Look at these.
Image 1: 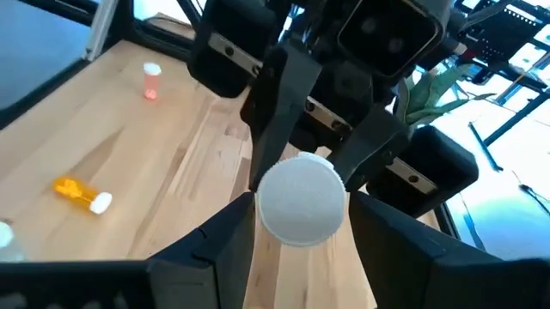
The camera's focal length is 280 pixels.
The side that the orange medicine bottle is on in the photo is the left.
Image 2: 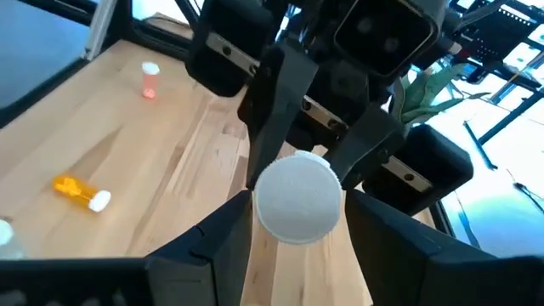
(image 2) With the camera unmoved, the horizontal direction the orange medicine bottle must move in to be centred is right.
